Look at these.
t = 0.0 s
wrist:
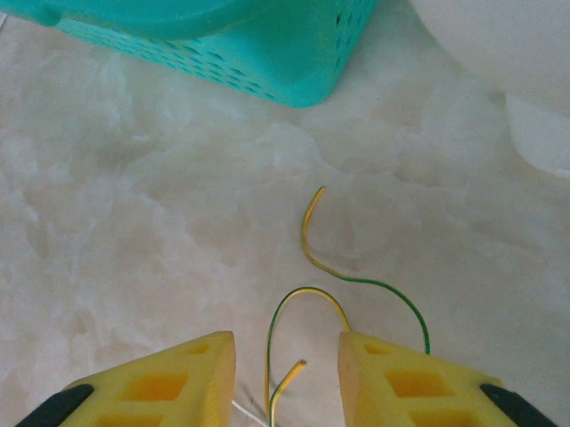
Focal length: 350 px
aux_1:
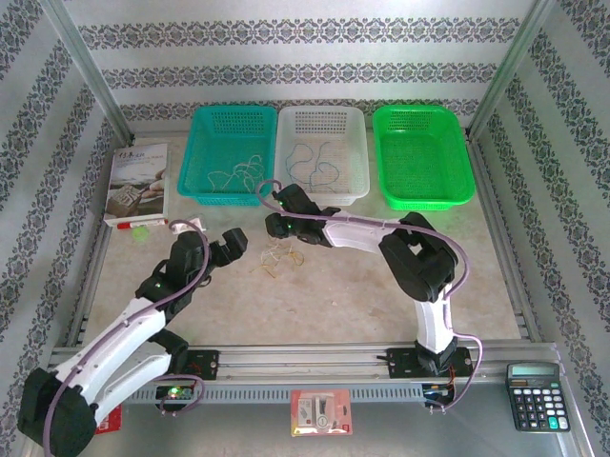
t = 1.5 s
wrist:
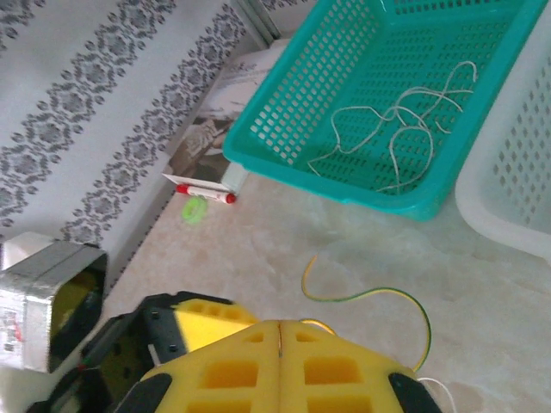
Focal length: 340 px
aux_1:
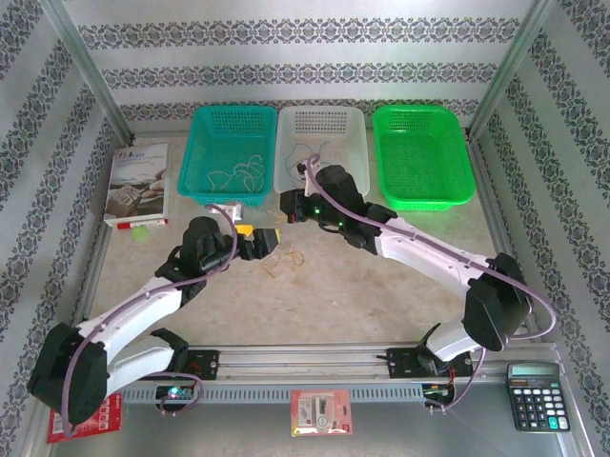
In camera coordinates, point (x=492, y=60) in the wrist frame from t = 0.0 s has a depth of 46 mm.
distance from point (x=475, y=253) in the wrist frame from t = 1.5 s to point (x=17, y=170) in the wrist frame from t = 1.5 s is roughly 612 mm
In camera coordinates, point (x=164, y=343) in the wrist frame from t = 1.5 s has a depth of 216 mm.
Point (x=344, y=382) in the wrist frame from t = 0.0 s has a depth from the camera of 88 mm.
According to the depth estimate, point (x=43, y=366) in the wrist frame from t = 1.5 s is 136 mm from the camera.
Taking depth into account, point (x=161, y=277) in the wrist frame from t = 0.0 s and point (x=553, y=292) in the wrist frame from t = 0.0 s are 165 mm apart.
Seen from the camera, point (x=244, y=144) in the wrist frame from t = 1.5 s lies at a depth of 406 mm.
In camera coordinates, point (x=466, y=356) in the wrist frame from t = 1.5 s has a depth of 261 mm.
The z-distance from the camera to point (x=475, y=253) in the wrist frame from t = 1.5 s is 293 mm.
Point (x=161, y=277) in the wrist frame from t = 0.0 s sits 174 mm from the camera.
